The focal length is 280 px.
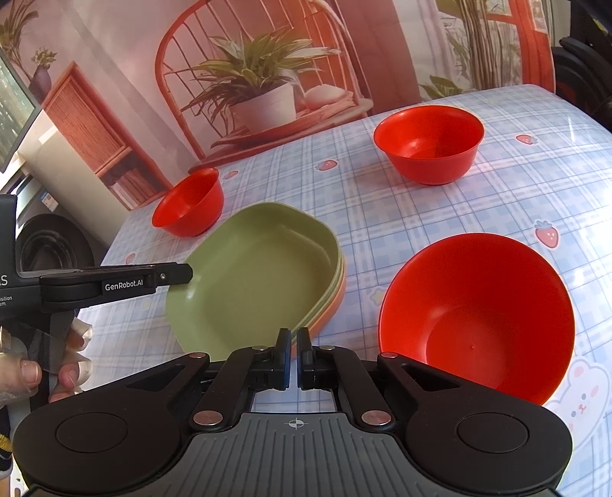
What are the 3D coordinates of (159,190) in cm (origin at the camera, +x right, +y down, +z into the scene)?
(-38.3, -21.4, 71.5)

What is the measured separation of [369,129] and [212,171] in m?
0.245

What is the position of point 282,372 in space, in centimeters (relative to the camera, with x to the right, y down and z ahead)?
(-0.5, 3.5, 9.0)

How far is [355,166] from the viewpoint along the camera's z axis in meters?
0.341

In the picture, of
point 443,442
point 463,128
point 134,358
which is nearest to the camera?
point 443,442

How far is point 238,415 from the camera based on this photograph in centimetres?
6.1

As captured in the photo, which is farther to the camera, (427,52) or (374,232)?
(427,52)

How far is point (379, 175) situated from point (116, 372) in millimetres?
402

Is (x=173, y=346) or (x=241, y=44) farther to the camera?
(x=241, y=44)

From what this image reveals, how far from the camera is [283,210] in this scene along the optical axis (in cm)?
26.7

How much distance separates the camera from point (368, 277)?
236mm

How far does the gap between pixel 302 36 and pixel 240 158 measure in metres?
0.331

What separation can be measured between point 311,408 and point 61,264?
4.922 feet

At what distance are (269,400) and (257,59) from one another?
1.915ft

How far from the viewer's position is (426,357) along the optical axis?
0.559 feet

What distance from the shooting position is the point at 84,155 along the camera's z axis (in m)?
0.594

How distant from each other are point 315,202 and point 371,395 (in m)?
0.285

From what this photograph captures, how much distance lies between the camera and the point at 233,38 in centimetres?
41.7

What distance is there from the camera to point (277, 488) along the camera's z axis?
37mm

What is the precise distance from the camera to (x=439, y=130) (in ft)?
0.912

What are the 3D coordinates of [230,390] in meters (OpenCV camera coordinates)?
(-0.017, 0.032, 0.067)

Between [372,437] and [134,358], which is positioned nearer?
[372,437]

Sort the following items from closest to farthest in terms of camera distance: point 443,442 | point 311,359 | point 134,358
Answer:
point 443,442 → point 311,359 → point 134,358
